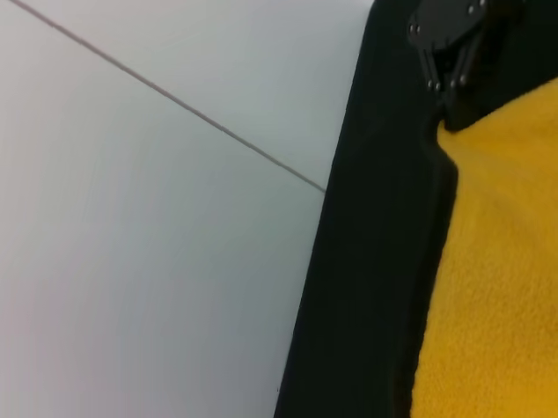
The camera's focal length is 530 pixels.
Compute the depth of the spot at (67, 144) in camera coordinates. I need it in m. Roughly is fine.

0.45

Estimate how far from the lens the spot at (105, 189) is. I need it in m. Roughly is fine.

0.46

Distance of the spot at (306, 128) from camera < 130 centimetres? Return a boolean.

True

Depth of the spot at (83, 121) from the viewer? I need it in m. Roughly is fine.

0.47

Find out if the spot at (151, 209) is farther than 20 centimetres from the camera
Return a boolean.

True

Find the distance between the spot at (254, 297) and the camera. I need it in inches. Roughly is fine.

20

